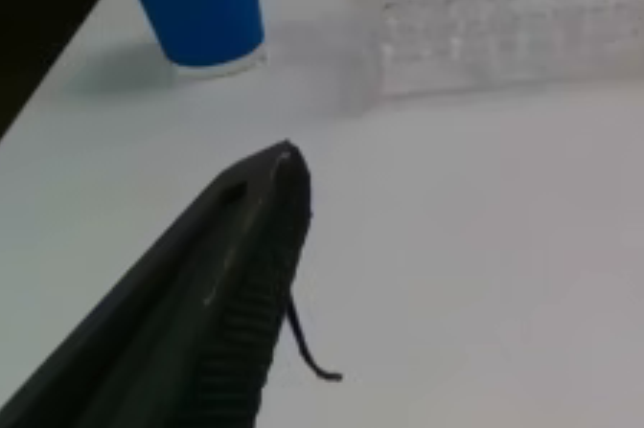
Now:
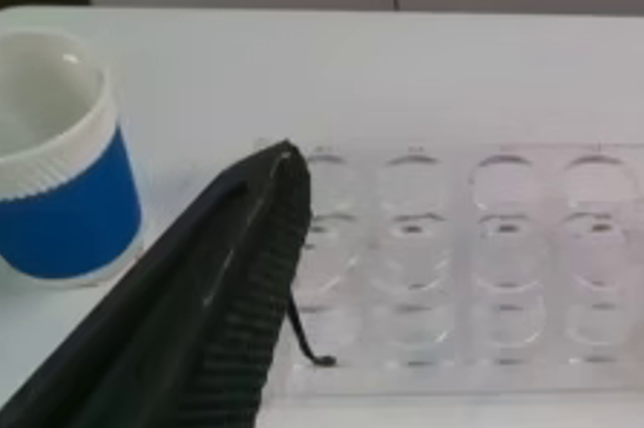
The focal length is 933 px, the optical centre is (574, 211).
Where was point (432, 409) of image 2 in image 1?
[485, 105]
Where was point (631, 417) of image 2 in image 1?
[633, 95]
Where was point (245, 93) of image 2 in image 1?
out of view
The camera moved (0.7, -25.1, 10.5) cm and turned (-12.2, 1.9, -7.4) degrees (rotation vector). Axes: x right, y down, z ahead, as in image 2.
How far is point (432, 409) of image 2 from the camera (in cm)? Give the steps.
In image 1: (485, 105)
Lens distortion: small
Corrected for the turn = (485, 105) rotated by (12.2, -1.9, 7.4) degrees = (477, -118)
Disparity in y = -118 - 409 = -527 px
Pixels from centre = -118 - 211 = -329 px
Depth = (focal length * move down - pixels from centre * move ahead) / disparity = (933 * (-25.1) - (-329) * 10.5) / (-527) = (-23418.3 - (-3454.5)) / (-527) = -19963.8 / (-527) = 37.9 cm
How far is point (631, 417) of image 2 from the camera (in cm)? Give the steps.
In image 1: (633, 95)
Lens distortion: small
Corrected for the turn = (633, 95) rotated by (12.2, -1.9, 7.4) degrees = (633, -107)
Disparity in y = -107 - 417 = -524 px
Pixels from centre = -107 - 211 = -318 px
Depth = (focal length * move down - pixels from centre * move ahead) / disparity = (933 * (-25.1) - (-318) * 10.5) / (-524) = (-23418.3 - (-3339)) / (-524) = -20079.3 / (-524) = 38.3 cm
